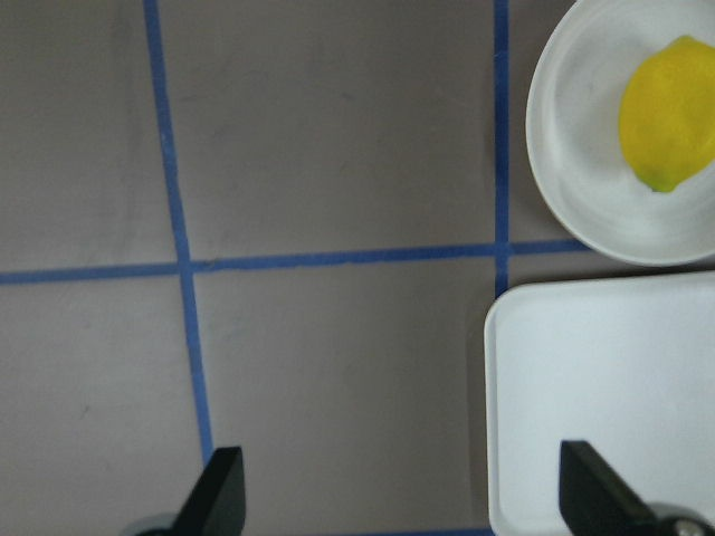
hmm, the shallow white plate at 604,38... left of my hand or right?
Right.
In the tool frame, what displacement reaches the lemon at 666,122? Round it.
Right 17 cm, up 13 cm and forward 16 cm.
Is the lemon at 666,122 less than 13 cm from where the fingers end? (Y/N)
N.
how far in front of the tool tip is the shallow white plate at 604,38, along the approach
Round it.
21 cm.
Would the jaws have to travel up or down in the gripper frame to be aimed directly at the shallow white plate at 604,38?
Up.
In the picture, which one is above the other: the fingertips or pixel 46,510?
The fingertips.
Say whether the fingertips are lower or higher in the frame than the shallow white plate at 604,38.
Lower.
